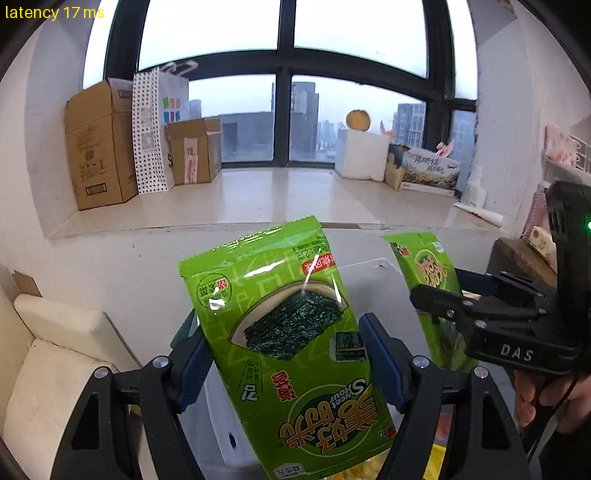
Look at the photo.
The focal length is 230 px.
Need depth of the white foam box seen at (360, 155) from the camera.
27.8 inches.

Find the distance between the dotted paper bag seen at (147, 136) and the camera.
19.6 inches.

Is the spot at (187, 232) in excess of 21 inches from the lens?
No.

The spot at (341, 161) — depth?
29.6 inches.

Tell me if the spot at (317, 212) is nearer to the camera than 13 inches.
No.

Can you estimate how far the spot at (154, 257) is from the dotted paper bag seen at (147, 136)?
15.0 inches.

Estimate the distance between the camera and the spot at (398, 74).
25.9 inches.

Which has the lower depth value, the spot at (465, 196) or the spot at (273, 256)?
The spot at (273, 256).

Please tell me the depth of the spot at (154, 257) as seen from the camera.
16.8 inches.

